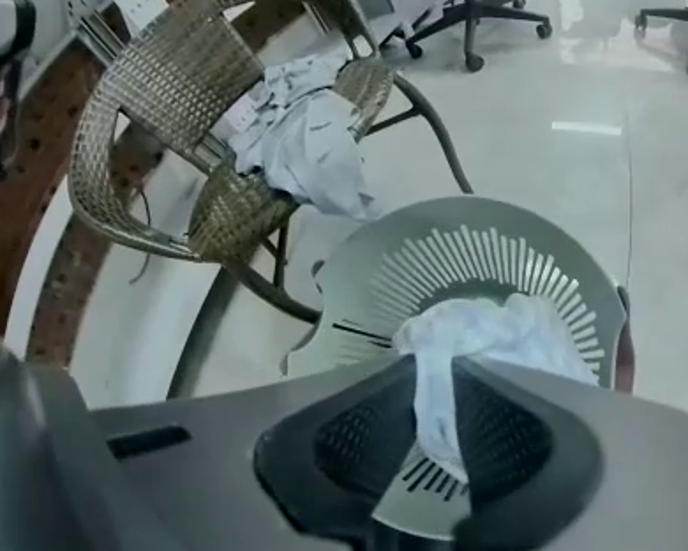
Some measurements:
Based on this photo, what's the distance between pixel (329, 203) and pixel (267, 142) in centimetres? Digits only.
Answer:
17.4
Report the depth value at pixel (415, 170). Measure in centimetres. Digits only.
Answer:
70.2
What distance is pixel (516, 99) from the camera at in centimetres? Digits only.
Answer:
58.0
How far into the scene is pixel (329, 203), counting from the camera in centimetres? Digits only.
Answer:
27.7
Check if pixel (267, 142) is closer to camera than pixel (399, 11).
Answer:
Yes.
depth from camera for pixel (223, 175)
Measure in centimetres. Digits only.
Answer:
45.4
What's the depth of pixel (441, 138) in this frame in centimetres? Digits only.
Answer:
39.1
